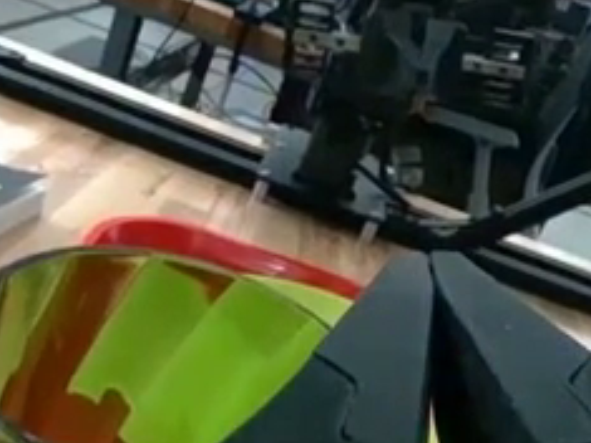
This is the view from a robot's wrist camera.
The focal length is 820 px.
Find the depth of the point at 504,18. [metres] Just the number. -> 0.595
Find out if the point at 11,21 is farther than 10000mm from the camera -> No.
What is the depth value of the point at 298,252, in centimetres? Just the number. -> 68.2
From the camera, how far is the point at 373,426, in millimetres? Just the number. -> 63
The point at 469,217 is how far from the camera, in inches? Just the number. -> 31.6
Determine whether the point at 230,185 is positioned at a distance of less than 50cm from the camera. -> No.
